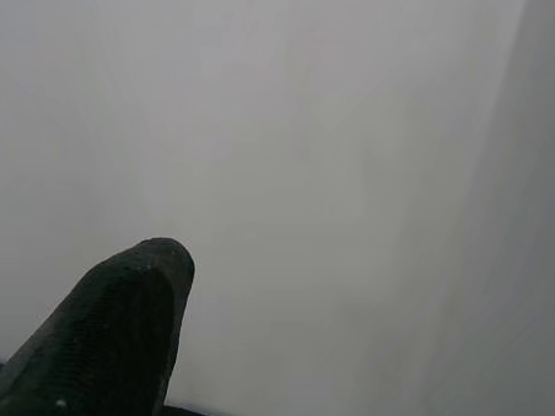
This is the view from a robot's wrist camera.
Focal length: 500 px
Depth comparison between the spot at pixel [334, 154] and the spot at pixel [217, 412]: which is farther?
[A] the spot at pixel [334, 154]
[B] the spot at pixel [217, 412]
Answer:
[B] the spot at pixel [217, 412]
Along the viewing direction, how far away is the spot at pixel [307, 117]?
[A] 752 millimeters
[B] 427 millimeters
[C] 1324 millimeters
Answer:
[B] 427 millimeters
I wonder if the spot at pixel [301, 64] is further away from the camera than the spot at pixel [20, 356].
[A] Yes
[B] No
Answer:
[A] Yes
